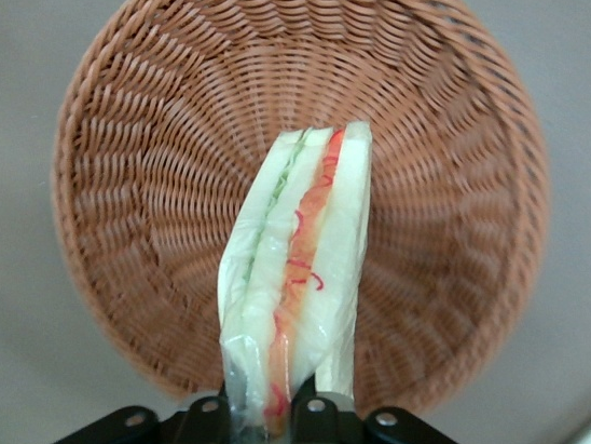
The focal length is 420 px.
Input: What's the range from the camera to the sandwich? (in centimeters) A rough figure will do.
Output: 15
Input: basket visible? Write 1 for yes and 0 for no.
Output: 1
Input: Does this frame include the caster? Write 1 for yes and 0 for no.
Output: 0
